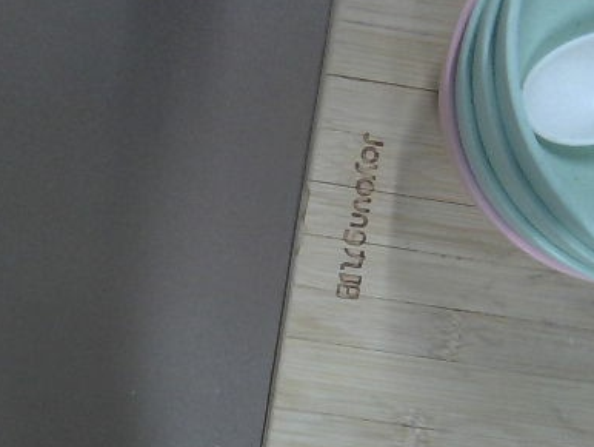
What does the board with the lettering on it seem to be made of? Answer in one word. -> Bamboo
For this image, is the bamboo board located at [482, 321] less than 0.16 meters away from the camera? -> No
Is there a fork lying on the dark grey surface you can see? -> No, there isn't.
Depth check: which is nearer the camera, the spot at [543, 162] or the spot at [140, 245]? Answer in a sentence. -> Between the spot at [543, 162] and the spot at [140, 245], the one that comes first in depth is the spot at [543, 162].
Which is nearer to the camera, would you say: the spot at [545, 90] or the spot at [37, 36]? Answer in a sentence. -> Of the spot at [545, 90] and the spot at [37, 36], the one in front from the camera's view is the spot at [545, 90].
Say the depth of the spot at [242, 390]. Answer in a sentence. -> The spot at [242, 390] appears at a camera distance of 0.319 meters.
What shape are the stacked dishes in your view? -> The stacked dishes are round.
